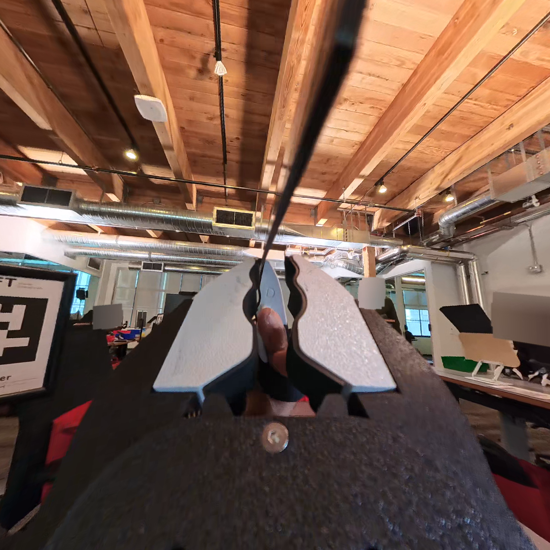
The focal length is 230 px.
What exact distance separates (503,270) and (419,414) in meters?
5.759

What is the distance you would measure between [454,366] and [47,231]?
23.699 feet

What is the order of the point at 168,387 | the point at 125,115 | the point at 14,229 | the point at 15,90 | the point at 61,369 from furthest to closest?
the point at 14,229, the point at 125,115, the point at 15,90, the point at 61,369, the point at 168,387

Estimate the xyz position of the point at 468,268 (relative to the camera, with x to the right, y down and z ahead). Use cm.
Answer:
(396.3, -13.8, 473.2)

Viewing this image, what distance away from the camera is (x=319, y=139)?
3.025 m

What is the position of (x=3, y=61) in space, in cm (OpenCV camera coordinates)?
(-235.5, -185.1, 199.8)

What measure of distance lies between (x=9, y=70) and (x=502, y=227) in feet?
21.475

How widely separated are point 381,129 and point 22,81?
366.1 centimetres

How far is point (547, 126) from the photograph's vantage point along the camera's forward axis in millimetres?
2693

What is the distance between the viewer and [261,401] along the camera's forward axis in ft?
0.522

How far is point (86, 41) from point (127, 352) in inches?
175.35

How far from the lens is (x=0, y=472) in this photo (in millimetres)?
1628

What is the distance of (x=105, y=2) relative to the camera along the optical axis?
5.010 feet

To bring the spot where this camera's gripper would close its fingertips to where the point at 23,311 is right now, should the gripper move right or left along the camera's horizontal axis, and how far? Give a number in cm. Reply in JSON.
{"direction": "left", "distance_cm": 58.9}

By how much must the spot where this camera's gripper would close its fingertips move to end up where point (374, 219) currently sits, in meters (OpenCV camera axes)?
(2.114, -1.168, 4.756)

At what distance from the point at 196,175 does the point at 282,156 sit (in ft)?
4.957

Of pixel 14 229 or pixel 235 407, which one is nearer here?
pixel 235 407

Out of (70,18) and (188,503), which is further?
(70,18)

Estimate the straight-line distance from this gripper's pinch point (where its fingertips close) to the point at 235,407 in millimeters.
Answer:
110

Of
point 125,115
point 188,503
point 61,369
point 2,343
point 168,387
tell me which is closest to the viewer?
point 188,503

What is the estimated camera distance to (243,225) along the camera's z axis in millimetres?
3863

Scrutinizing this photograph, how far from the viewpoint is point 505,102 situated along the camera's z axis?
8.094 feet

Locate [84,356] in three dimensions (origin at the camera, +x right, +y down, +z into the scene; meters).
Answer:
(-0.789, 0.339, 0.957)

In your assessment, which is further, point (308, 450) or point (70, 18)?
point (70, 18)

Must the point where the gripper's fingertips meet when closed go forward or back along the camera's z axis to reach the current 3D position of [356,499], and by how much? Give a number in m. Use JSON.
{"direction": "back", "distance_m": 0.103}

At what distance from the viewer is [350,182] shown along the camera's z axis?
335.7 cm

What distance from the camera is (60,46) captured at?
82.88 inches
